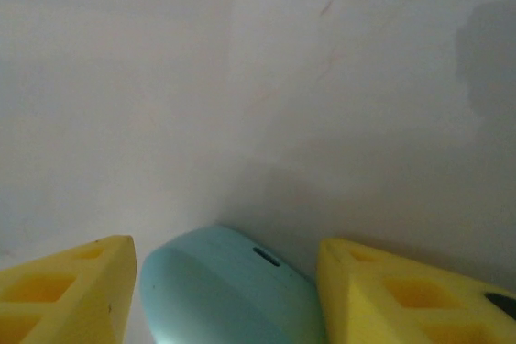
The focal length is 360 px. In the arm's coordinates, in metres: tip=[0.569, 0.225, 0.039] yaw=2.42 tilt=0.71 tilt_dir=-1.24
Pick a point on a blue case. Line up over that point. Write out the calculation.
Blue case: at (233, 294)
Spot straight below the gripper: (226, 252)
Error right in the picture: about 0.006 m
Error up in the picture: about -0.007 m
Picture right, in the arm's axes = (cos(yaw), sin(yaw)) = (cos(2.42), sin(2.42)) = (-0.751, 0.661)
Picture up, in the arm's axes = (-sin(yaw), cos(yaw)) = (-0.661, -0.751)
Move = error right * picture right + error up * picture up = 0.006 * (-0.751, 0.661) + (-0.007) * (-0.661, -0.751) = (0.000, 0.009) m
Target = tip + move = (0.569, 0.225) + (0.000, 0.009) = (0.569, 0.234) m
Length of the move = sqrt(0.000^2 + 0.009^2) = 0.009 m
Already lined up (within 0.02 m)? 0.009 < 0.02, so yes
